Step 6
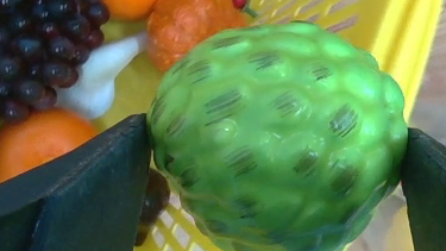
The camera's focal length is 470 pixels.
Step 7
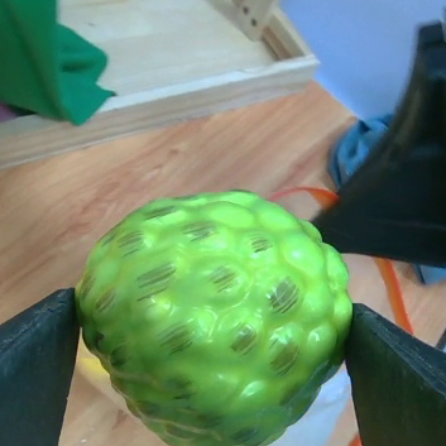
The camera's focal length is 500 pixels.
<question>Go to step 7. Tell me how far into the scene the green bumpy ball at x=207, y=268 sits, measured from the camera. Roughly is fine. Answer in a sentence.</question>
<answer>Judging by eye, the green bumpy ball at x=207, y=268 is 12 centimetres from the camera.</answer>
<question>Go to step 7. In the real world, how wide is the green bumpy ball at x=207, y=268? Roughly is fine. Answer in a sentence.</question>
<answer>The breadth of the green bumpy ball at x=207, y=268 is about 7 centimetres.</answer>
